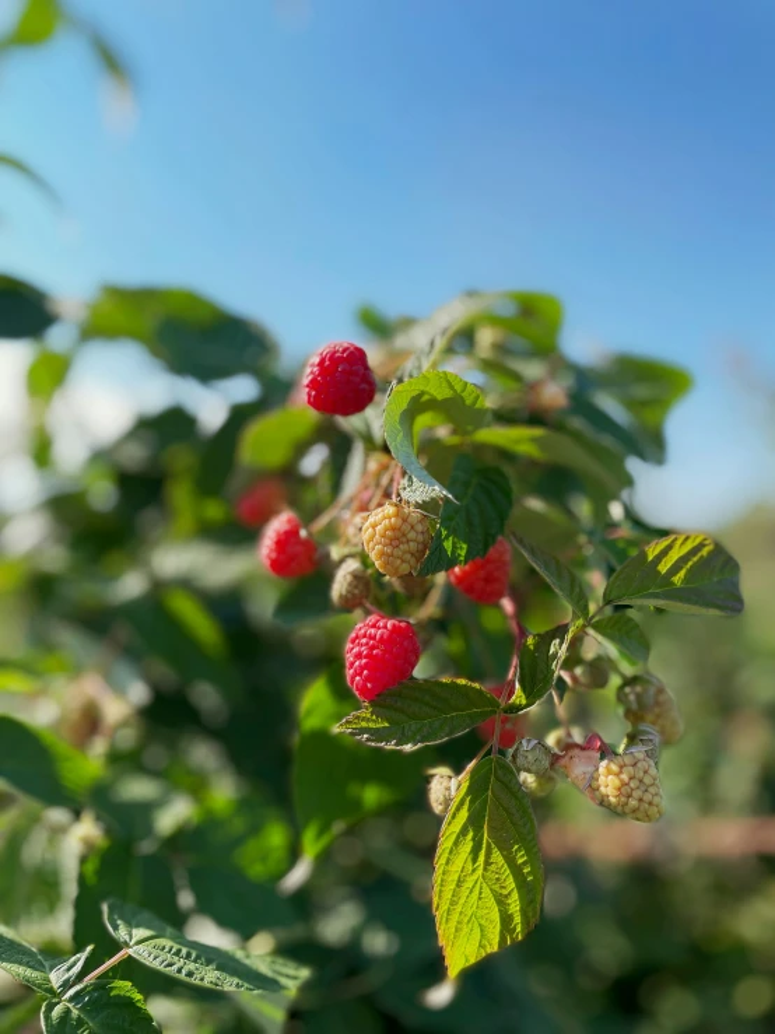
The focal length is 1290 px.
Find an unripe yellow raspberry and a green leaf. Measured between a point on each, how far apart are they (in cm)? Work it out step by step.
Unripe yellow raspberry: pixel (628, 787), depth ≈ 27.9 cm
Green leaf: pixel (487, 866), depth ≈ 29.6 cm
Offset across the image ≈ 3.7 cm
Depth offset = 29.6 - 27.9 = 1.7 cm
Total distance = √(offset across the image² + depth offset²) = √(3.7² + 1.7²) = 4.1 cm
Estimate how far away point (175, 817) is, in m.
0.40
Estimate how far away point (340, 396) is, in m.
0.33
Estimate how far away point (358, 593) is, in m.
0.32
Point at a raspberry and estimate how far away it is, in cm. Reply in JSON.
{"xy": [379, 655], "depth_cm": 30.3}
